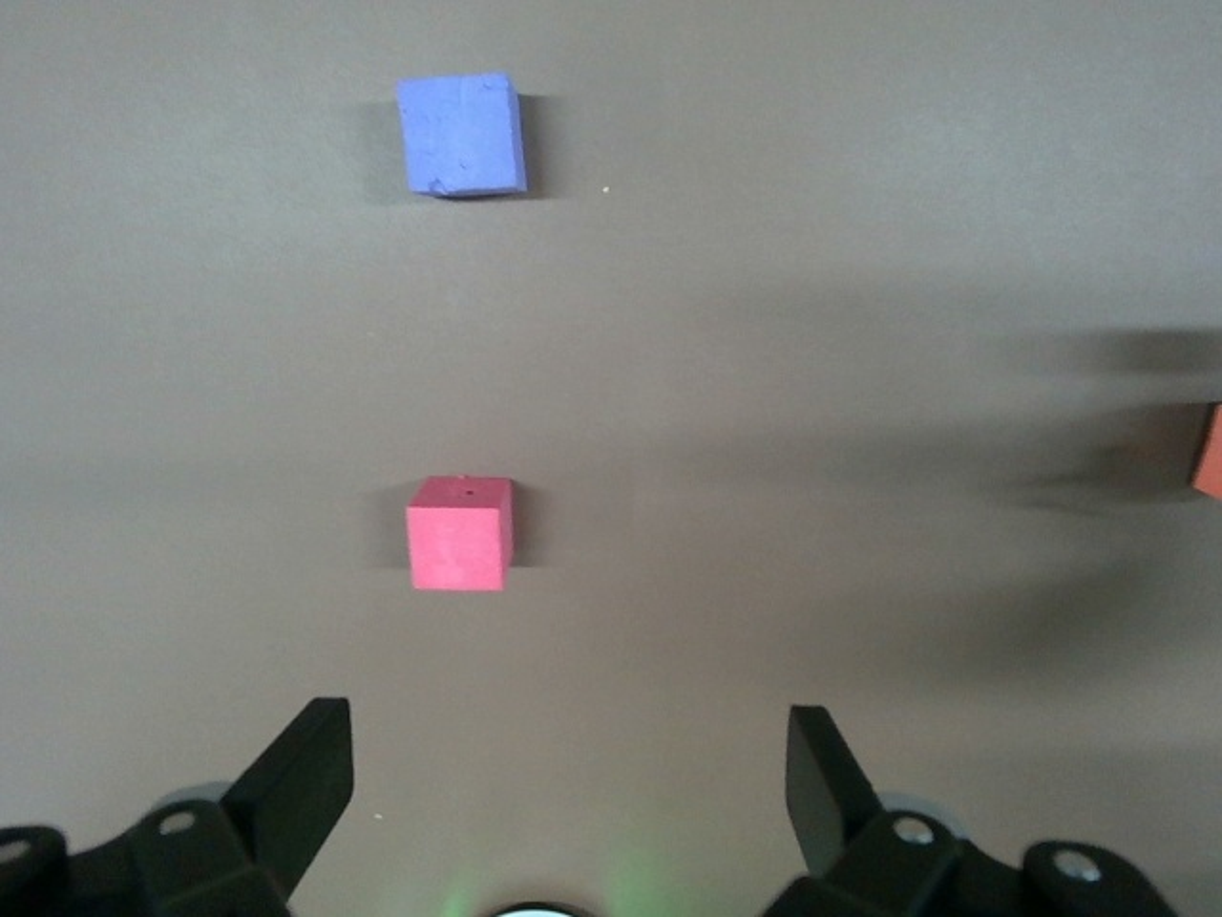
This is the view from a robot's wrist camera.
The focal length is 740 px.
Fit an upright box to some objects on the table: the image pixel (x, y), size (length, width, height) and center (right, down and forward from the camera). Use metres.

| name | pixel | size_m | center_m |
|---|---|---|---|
| pink cube | [459, 528] | [0.067, 0.065, 0.058] | [-0.098, 0.048, 0.510] |

